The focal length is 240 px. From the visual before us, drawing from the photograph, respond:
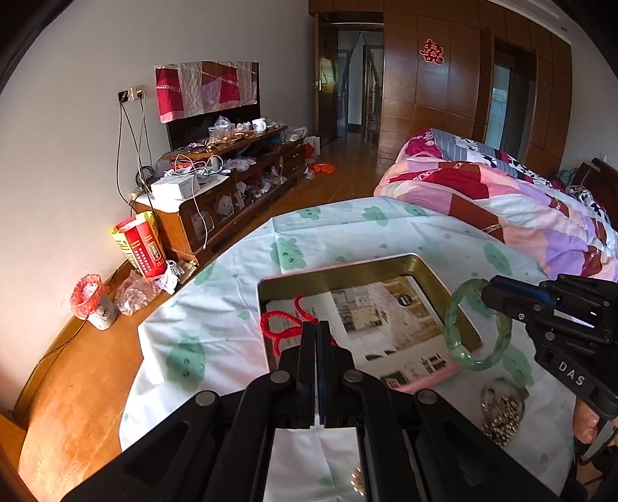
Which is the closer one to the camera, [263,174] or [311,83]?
[263,174]

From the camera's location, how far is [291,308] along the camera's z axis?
0.874ft

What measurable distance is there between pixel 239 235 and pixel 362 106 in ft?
14.246

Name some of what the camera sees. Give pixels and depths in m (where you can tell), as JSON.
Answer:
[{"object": "red cord", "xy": [284, 327]}, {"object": "cloud-print cloth", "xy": [216, 310], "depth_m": 0.255}, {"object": "bangle", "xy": [462, 351]}, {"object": "open tin", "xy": [348, 271], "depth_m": 0.267}, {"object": "printed leaflet", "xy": [387, 317], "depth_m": 0.254}]

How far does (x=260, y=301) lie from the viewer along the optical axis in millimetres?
240

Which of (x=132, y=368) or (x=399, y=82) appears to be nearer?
(x=132, y=368)

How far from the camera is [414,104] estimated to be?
2.300 metres

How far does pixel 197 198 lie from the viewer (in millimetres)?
1042

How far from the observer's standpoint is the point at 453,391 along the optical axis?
17.6 cm

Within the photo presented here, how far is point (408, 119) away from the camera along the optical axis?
2459mm

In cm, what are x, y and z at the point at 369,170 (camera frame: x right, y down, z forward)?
(66.1, -89.7, 249.9)

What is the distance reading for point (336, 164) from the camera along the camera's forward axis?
8.503 ft

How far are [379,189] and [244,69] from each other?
1.389m

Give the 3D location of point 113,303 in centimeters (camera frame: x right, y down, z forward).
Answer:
(-102.3, 25.5, 92.3)

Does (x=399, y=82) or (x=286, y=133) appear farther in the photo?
(x=399, y=82)

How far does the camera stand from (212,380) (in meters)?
0.186

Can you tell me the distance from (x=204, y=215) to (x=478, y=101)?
3.070 m

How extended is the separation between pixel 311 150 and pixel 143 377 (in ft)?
8.969
